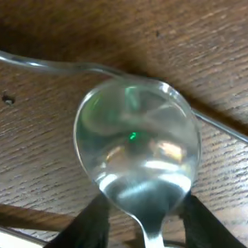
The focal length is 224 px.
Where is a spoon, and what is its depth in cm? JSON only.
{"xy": [136, 149], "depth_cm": 8.3}
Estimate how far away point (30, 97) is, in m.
0.08
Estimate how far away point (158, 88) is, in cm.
7.6
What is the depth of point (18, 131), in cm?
8.5
